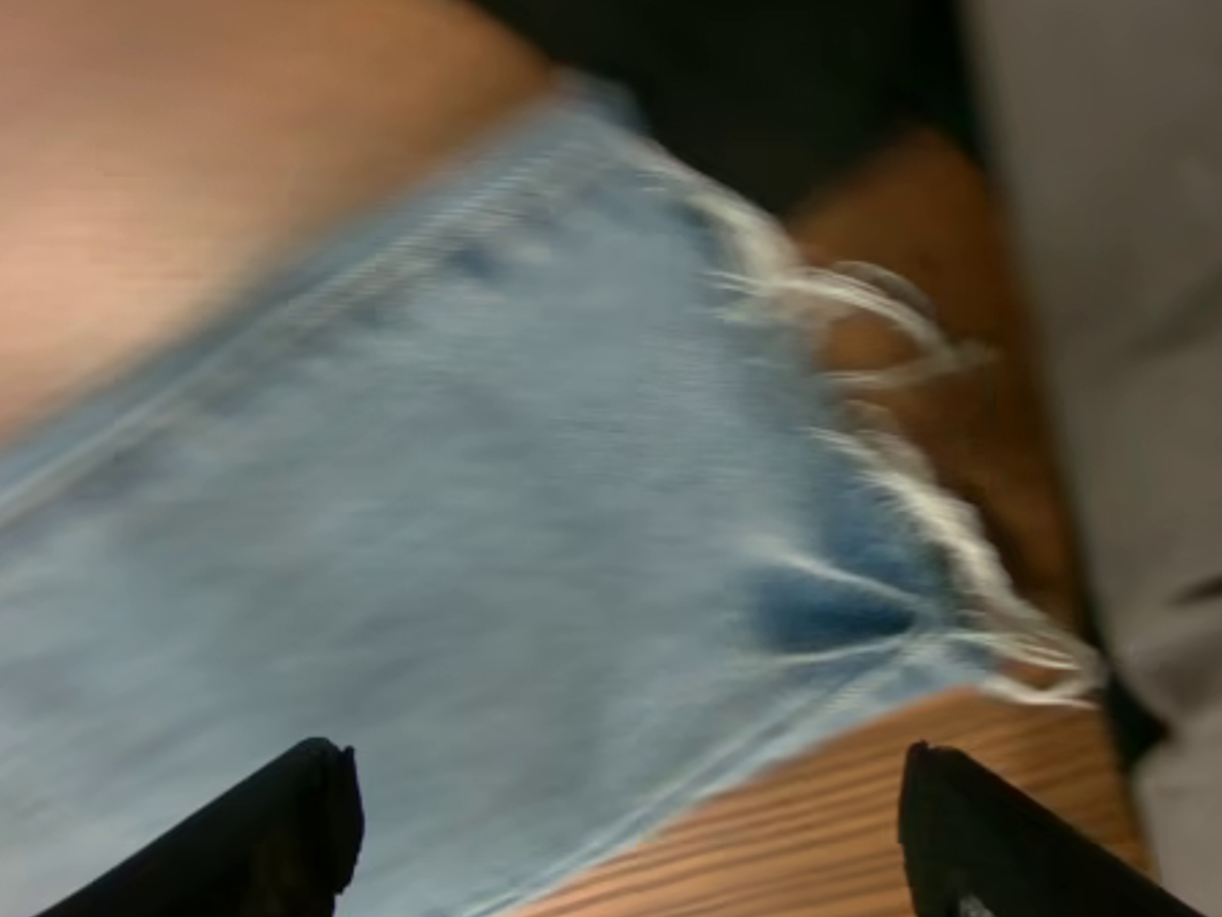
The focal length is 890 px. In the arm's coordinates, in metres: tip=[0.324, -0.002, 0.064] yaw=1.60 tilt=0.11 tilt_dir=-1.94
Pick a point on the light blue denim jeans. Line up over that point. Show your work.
Light blue denim jeans: pixel (464, 526)
Where the gripper would land: (671, 500)
Offset right in the image ~ -0.040 m
Offset up in the image ~ -0.008 m
Image right, in the arm's axes = (cos(yaw), sin(yaw)) = (cos(1.60), sin(1.60)) = (-0.029, 1.000)
Image up, in the arm's axes = (-sin(yaw), cos(yaw)) = (-1.000, -0.029)
Move = offset right * image right + offset up * image up = -0.040 * (-0.029, 1.000) + (-0.008) * (-1.000, -0.029) = (0.009, -0.040) m
New position = tip + move = (0.324, -0.002) + (0.009, -0.040) = (0.333, -0.042) m
Length of the move = sqrt(0.009**2 + (-0.040)**2) = 0.041 m
Lined up to begin with (within 0.02 m)? 0.041 >= 0.02, so no
